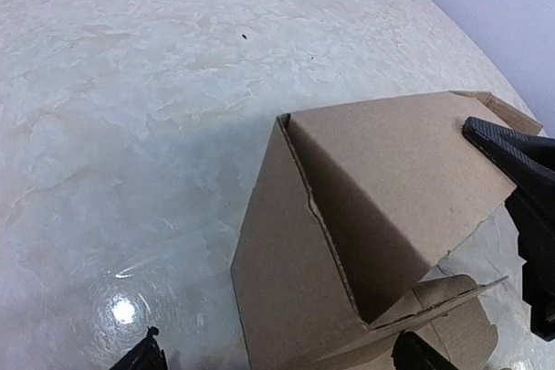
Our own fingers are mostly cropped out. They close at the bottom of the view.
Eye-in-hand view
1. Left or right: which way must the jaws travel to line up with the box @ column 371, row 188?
right
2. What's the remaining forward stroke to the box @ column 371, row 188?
~0.3 inches
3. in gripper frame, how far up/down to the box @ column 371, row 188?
up: 2.1 inches
